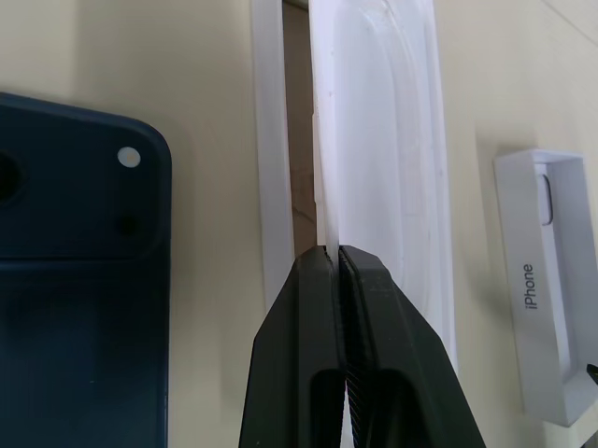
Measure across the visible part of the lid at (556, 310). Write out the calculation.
True size ~ 18.5 cm
Edges: (536, 149), (571, 425)
Size in the image = sqrt((571 - 536)**2 + (425 - 149)**2) = 278 px
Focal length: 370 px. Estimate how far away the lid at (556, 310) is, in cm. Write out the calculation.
Depth = focal length * true size / size in the image = 370 * 18.5 / 278 = 24.6 cm
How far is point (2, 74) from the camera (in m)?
0.095
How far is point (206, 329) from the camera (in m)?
0.124
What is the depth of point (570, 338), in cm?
28.9
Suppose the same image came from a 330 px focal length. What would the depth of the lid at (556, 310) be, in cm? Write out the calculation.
Depth = focal length * true size / size in the image = 330 * 18.5 / 278 = 22.0 cm
